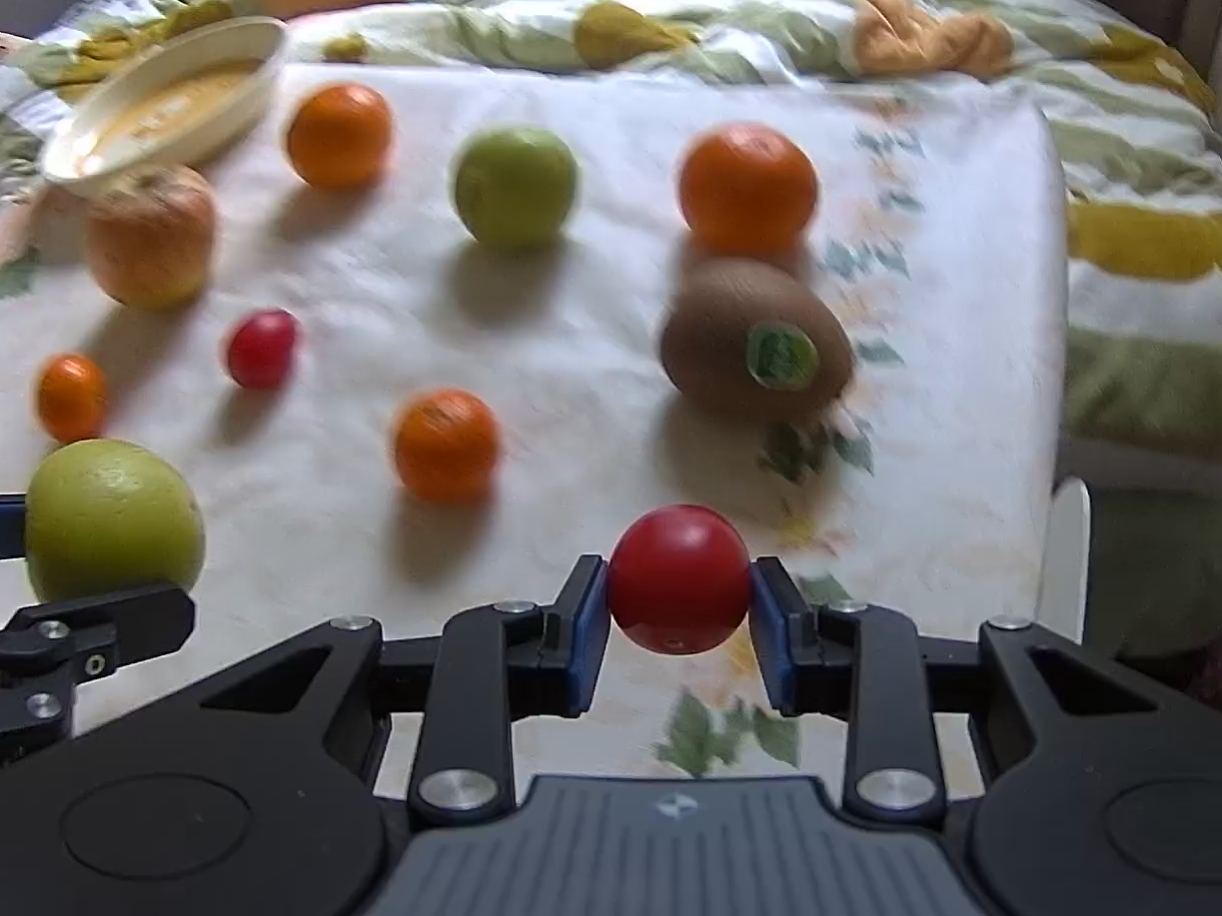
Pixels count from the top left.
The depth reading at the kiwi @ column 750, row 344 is 21.9 cm.
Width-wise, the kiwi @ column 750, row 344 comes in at 5.9 cm.
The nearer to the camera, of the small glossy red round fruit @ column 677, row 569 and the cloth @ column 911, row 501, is the small glossy red round fruit.
